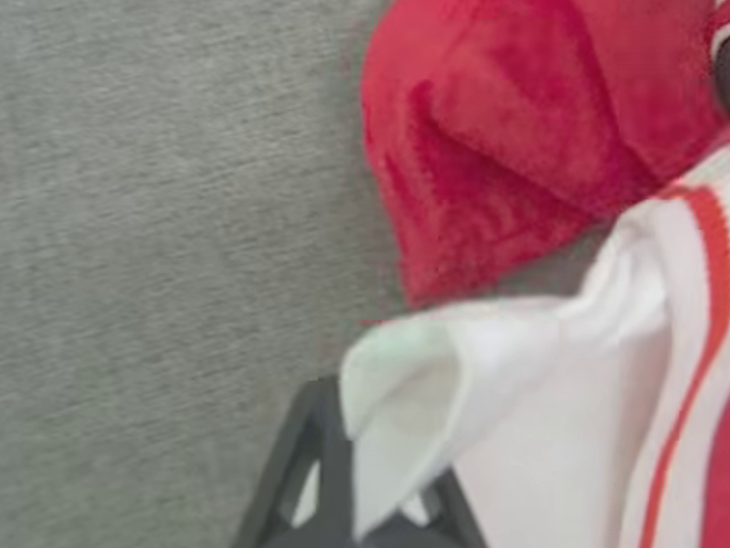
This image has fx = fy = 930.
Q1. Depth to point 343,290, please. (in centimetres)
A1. Roughly 20.3 cm.

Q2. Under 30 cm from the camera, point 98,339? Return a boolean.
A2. True

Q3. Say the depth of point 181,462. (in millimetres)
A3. Roughly 194 mm.

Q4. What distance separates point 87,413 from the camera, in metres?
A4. Roughly 0.195 m.

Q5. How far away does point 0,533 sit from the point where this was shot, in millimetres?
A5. Roughly 189 mm.

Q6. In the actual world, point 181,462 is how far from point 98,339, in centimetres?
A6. Roughly 3.2 cm.

